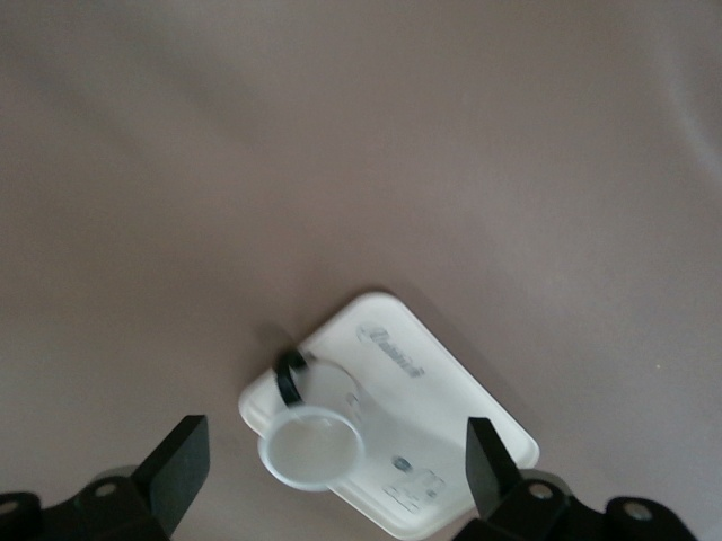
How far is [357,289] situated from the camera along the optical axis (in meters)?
0.44

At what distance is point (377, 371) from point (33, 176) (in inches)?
14.61

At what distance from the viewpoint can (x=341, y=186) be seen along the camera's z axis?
0.40 m

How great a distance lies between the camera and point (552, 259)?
0.43m

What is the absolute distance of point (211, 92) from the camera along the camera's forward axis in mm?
364

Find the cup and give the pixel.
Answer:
(310, 449)

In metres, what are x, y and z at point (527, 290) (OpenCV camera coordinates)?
(0.166, 0.015, 0.446)

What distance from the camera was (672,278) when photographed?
448 mm

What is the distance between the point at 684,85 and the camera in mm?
378

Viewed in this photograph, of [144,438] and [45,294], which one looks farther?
[144,438]

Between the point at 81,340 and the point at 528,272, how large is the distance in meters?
0.46

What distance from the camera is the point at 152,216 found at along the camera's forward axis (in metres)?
0.40

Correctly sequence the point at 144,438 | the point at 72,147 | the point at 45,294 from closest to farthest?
the point at 72,147
the point at 45,294
the point at 144,438

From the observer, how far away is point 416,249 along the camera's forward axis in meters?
0.42

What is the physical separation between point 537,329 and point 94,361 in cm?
46.7

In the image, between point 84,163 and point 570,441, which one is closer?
point 84,163

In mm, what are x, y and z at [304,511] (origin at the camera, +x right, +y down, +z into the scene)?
(-76, 296, 544)

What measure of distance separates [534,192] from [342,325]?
0.741 feet
